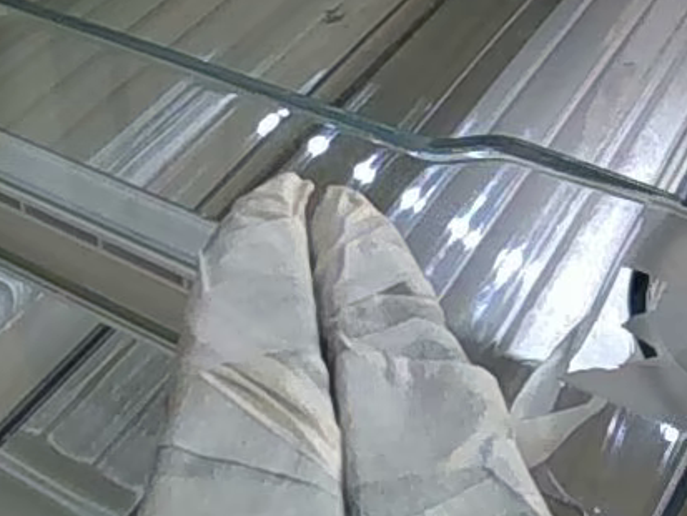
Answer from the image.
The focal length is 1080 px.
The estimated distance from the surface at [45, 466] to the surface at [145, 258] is 11.4 centimeters.
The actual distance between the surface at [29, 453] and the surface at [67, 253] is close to 10.3 centimeters.
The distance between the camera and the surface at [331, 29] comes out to 52.5 centimeters.
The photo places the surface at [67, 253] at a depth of 31.0 centimeters.
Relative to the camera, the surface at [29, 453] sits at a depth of 37.8 centimeters.
